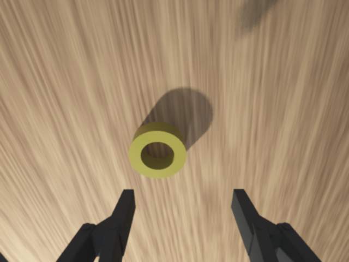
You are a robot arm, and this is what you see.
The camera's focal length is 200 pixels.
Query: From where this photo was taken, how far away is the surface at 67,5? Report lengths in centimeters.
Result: Maybe 14.4 cm.
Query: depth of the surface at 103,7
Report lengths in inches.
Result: Estimated at 5.7 in.
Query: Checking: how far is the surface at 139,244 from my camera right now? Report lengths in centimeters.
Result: About 27.9 cm from the camera.
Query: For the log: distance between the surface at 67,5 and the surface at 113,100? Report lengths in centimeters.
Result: About 7.6 cm apart.
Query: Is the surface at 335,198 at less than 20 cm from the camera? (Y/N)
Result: N
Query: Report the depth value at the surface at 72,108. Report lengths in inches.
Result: 7.1 in, roughly.
